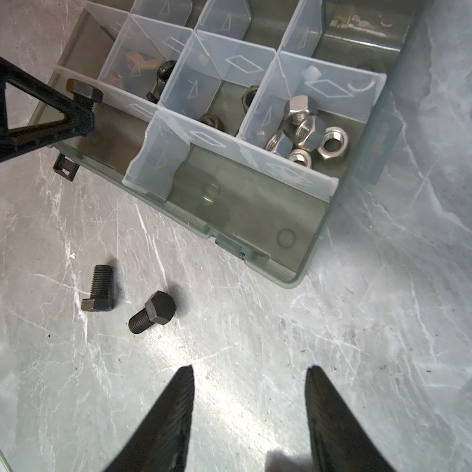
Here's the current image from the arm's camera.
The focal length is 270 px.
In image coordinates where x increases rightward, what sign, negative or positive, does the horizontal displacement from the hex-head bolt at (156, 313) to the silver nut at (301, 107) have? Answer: positive
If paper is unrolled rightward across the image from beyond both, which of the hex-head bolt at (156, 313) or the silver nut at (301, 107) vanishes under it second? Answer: the silver nut
